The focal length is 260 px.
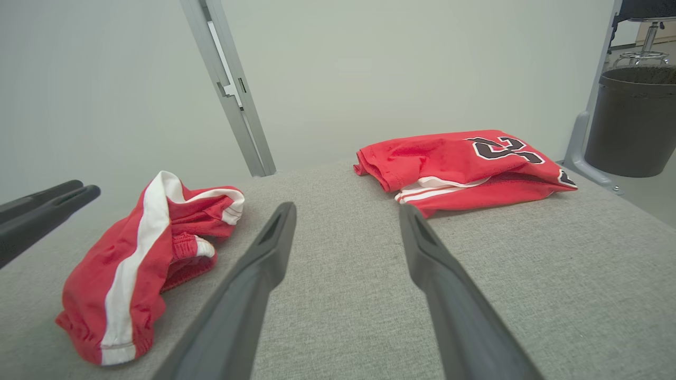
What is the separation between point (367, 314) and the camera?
201 millimetres

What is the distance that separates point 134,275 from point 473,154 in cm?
35.5

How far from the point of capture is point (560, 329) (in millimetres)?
171

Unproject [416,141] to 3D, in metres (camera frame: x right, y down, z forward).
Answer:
(0.111, -0.068, 0.365)

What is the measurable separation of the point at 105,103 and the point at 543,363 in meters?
0.907

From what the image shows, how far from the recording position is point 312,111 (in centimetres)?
69.4

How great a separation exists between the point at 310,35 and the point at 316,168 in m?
0.364

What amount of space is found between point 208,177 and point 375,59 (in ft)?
1.839

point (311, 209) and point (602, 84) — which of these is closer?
point (311, 209)

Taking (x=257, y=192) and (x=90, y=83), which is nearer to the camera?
(x=257, y=192)

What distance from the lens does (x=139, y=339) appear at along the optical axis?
19.2 cm

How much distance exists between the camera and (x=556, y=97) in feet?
2.408

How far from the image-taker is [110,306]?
0.188 meters

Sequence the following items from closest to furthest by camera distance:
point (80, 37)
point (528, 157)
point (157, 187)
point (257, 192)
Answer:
point (157, 187) < point (528, 157) < point (257, 192) < point (80, 37)

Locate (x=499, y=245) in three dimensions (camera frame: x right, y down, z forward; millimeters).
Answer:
(147, 50, 236)

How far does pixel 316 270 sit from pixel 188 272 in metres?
0.129

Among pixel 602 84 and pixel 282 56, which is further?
pixel 602 84

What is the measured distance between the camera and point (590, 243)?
0.732ft

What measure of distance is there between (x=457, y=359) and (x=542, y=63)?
35.41 inches

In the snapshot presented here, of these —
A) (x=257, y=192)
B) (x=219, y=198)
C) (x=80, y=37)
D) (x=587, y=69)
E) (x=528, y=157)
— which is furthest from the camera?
(x=587, y=69)

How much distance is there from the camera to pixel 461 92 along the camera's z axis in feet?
2.318

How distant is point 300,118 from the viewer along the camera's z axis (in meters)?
0.699

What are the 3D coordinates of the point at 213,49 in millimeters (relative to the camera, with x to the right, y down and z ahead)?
(-286, -327, 599)
